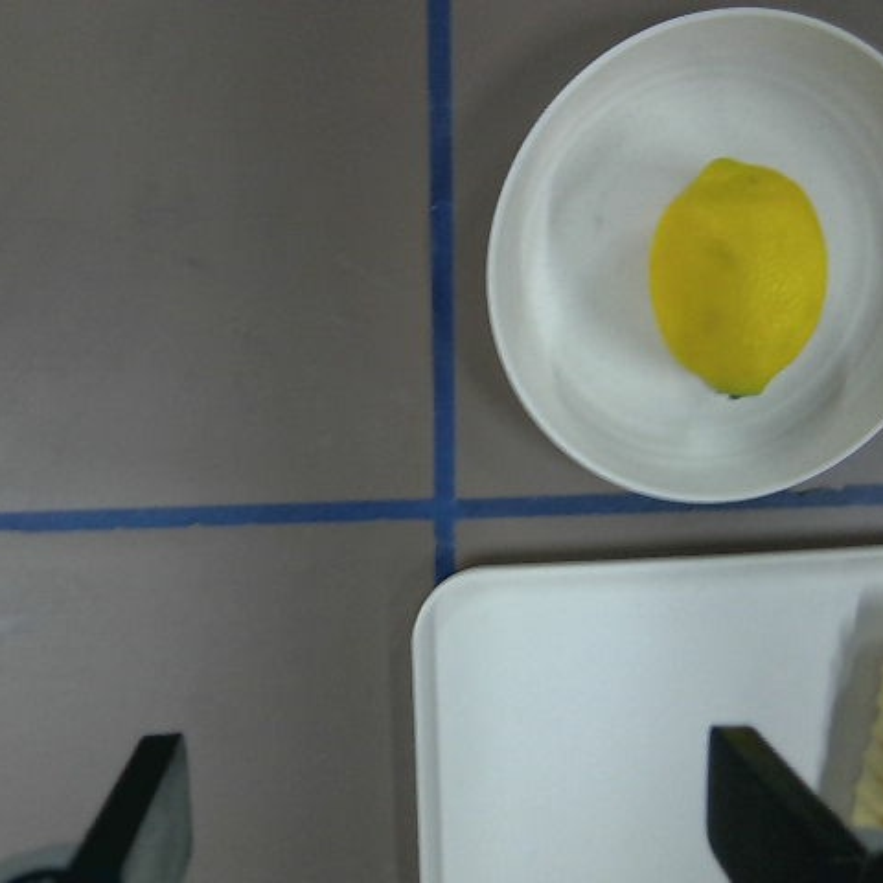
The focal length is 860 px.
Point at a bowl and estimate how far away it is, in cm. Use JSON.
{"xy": [766, 87], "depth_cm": 35.8}
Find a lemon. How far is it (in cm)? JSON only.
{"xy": [736, 256], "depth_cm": 31.3}
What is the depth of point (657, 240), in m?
0.344
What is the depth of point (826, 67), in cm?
34.9
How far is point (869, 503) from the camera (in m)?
0.401
